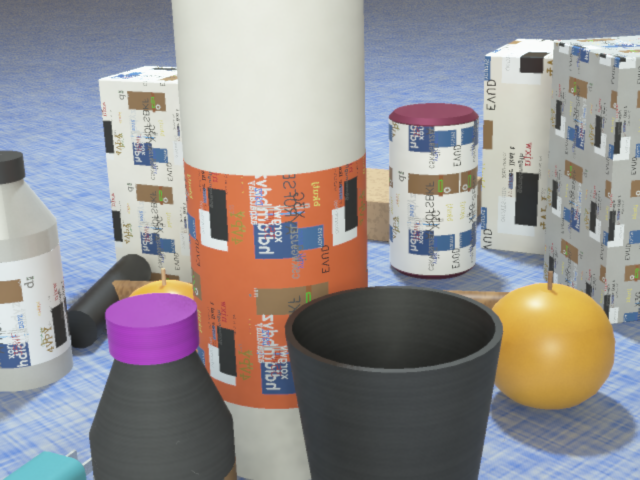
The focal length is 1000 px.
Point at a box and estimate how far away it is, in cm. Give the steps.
Position in the image: (516, 146)
Opposite edges: (508, 250), (522, 39)
Size in pixels = sqrt((522 - 508)^2 + (250 - 39)^2) = 211 px
Actual size: about 17.6 cm
Distance from the camera = focal length * actual size / size in pixels = 1000 * 17.6 / 211 = 83.4 cm
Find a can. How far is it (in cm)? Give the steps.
Position in the image: (433, 189)
Opposite edges: (434, 103), (434, 279)
Size in pixels = 279 - 103 = 176 px
Actual size: about 13.1 cm
Distance from the camera = focal length * actual size / size in pixels = 1000 * 13.1 / 176 = 74.4 cm
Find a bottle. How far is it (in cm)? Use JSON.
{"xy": [159, 398], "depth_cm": 32.4}
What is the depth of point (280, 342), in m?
0.468
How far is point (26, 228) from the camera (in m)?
0.571
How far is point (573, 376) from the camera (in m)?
0.520
